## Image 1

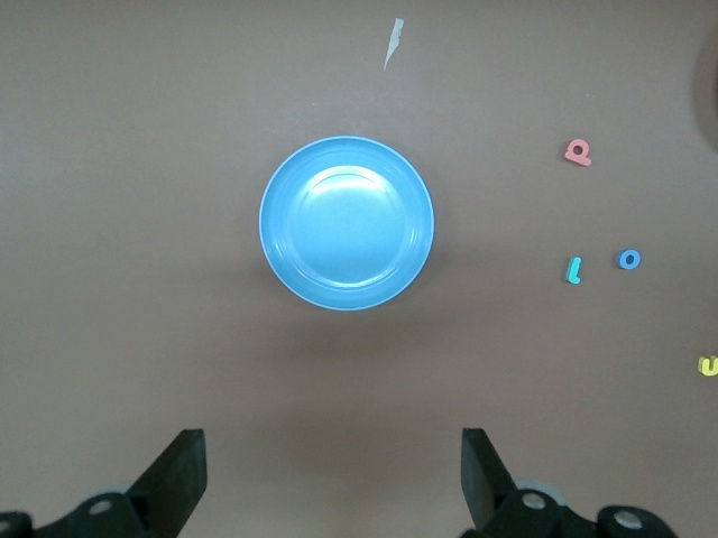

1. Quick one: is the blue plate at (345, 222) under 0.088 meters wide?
Nope
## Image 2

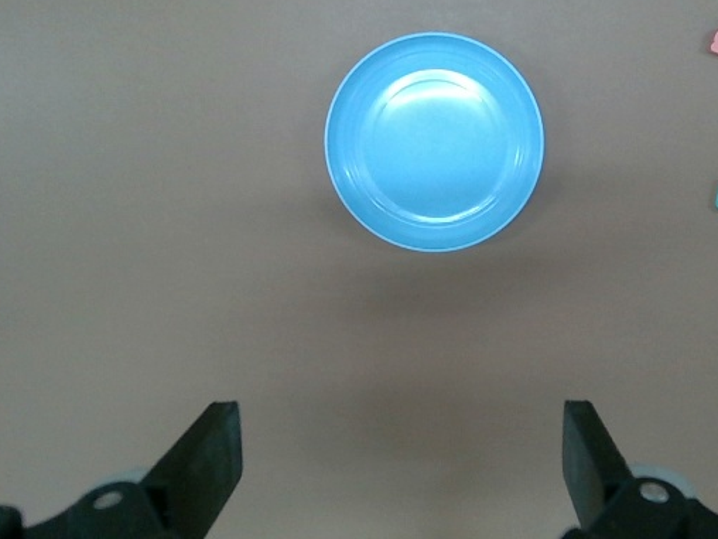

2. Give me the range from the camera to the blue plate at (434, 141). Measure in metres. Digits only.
0.512
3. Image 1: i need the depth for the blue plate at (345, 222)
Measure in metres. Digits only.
0.511
